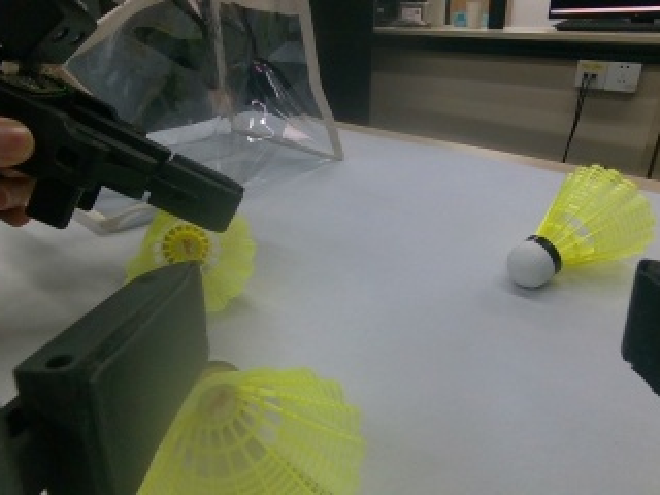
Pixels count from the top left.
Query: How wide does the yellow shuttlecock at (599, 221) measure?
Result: 6.9 cm
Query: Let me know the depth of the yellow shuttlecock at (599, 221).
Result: 25.1 cm
